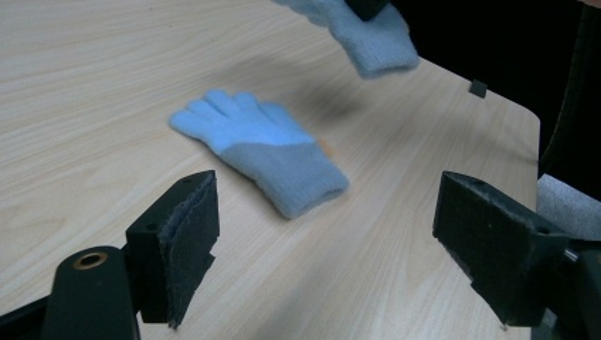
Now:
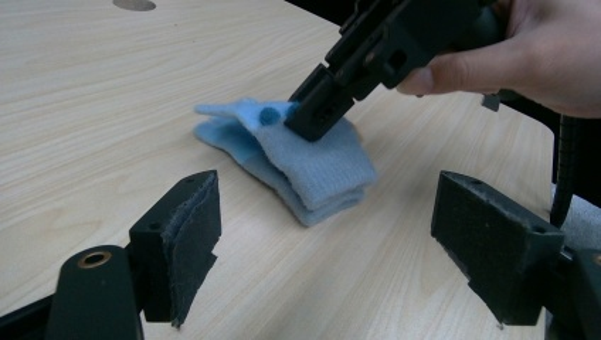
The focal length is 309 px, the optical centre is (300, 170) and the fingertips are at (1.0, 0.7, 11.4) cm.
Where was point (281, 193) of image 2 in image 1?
[261, 185]
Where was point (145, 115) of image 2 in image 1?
[115, 104]
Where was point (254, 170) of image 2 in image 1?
[232, 161]
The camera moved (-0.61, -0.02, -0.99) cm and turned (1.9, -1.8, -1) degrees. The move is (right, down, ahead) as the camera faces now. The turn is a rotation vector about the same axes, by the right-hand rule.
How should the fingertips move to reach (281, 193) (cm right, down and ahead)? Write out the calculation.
In image 1: (261, 185)
Lens distortion: small
With the camera's turn undone = (261, 185) rotated by (-1.9, 1.8, 1) degrees = (270, 195)
Parallax in x = 270 - 281 = -11 px
Pixels from centre = 270 - 300 = -30 px
Depth = (focal length * move right - pixels from centre * move ahead) / parallax = (309 * (-0.61) - (-30) * (-0.99)) / (-11) = (-188.49 - 29.7) / (-11) = -218.19 / (-11) = 19.8 cm
Right of the camera = (x - centre x) * depth / focal length = (281 - 300) * 19.8 / 309 = -1.2 cm
Down from the camera = (y - centre y) * depth / focal length = (193 - 170) * 19.8 / 309 = 1.5 cm
Offset = (right, down, depth) - fingertips = (-1.2, 1.5, 19.8) - (1.0, 0.7, 11.4) = (-2.2, 0.8, 8.4) cm
Between the fingers? no
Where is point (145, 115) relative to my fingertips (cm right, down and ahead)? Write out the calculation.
In image 1: (115, 104)
Lens distortion: small
With the camera's turn undone = (115, 104) rotated by (-1.9, 1.8, 1) degrees = (130, 113)
Parallax in x = 130 - 145 = -15 px
Pixels from centre = 130 - 300 = -170 px
Depth = (focal length * move right - pixels from centre * move ahead) / parallax = (309 * (-0.61) - (-170) * (-0.99)) / (-15) = (-188.49 - 168.3) / (-15) = -356.79 / (-15) = 23.8 cm
Right of the camera = (x - centre x) * depth / focal length = (145 - 300) * 23.8 / 309 = -11.9 cm
Down from the camera = (y - centre y) * depth / focal length = (115 - 170) * 23.8 / 309 = -4.2 cm
Offset = (right, down, depth) - fingertips = (-11.9, -4.2, 23.8) - (1.0, 0.7, 11.4) = (-12.9, -4.9, 12.4) cm
Between the fingers? no
